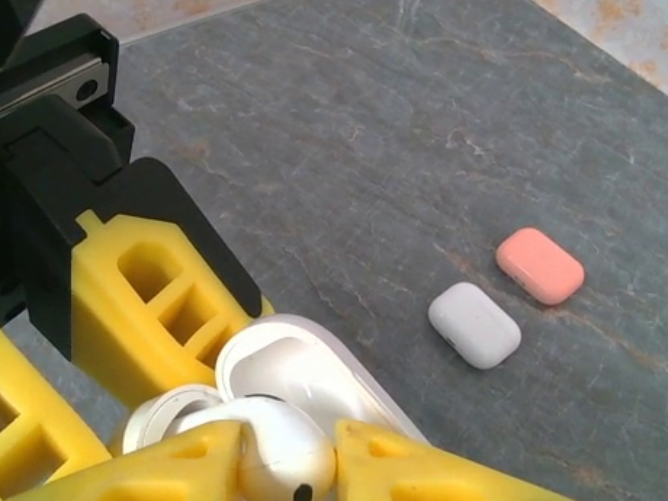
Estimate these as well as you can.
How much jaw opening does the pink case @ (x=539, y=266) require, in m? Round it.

The pink case @ (x=539, y=266) is approximately 0.06 m in width.

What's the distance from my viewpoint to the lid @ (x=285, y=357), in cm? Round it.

In this image, the depth of the lid @ (x=285, y=357) is roughly 10 cm.

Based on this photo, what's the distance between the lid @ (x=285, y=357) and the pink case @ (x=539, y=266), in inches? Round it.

Straight-line distance, the lid @ (x=285, y=357) to the pink case @ (x=539, y=266): 14 in.

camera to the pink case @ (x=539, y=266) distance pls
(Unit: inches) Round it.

Seen from the camera, the pink case @ (x=539, y=266) lies at a depth of 16 in.

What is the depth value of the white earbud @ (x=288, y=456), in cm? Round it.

From the viewpoint of this photo, the white earbud @ (x=288, y=456) is 8 cm away.

